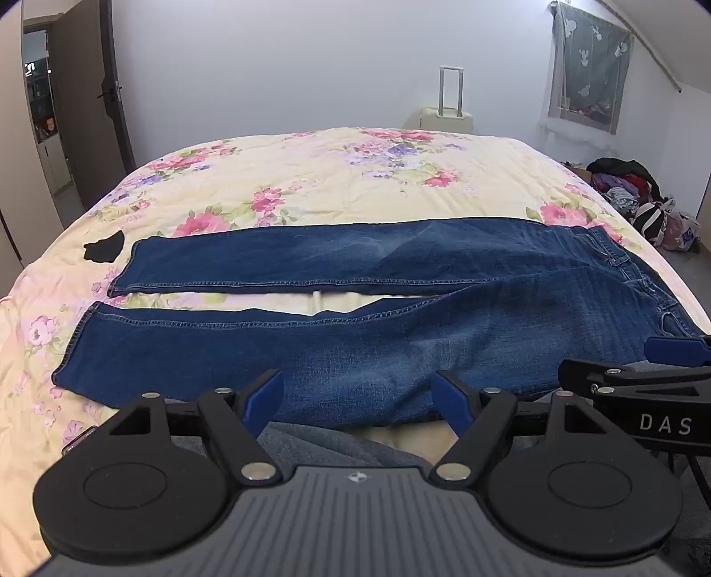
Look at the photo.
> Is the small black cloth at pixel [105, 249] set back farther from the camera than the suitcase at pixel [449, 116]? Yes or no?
no
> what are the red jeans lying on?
the jeans are actually dark blue, and they're lying on a floral bedspread.
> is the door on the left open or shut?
it's open
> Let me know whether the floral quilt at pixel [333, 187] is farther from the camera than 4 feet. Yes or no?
no
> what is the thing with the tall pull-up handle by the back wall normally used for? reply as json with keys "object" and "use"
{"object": "suitcase", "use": "carrying clothes and belongings when travelling"}
